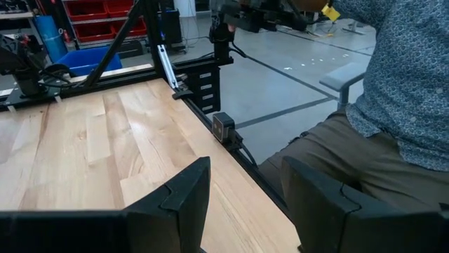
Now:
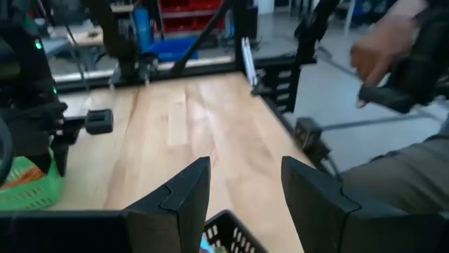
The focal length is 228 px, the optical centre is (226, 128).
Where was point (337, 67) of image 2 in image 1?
[260, 64]
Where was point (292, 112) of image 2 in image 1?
[218, 110]
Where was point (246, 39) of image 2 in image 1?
[162, 44]
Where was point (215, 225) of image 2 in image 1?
hidden
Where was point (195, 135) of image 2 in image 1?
[117, 147]
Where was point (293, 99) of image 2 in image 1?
[218, 98]
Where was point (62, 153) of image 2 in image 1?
out of view
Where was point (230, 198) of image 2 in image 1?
hidden
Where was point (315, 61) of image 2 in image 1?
[232, 61]
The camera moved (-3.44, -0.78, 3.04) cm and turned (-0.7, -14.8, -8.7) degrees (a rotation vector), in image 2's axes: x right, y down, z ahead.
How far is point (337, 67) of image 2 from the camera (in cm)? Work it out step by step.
Same point in image 1: (260, 64)
Lens distortion: small
With the camera's turn undone = (260, 64) rotated by (0.7, 14.8, 8.7) degrees = (335, 67)
Disparity in x = 335 - 337 = -2 px, too small to triangulate
Estimated depth ≈ 313.5 cm
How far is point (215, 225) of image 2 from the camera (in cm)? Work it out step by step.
Same point in image 1: hidden, so can't triangulate
Estimated depth ≈ 24.7 cm
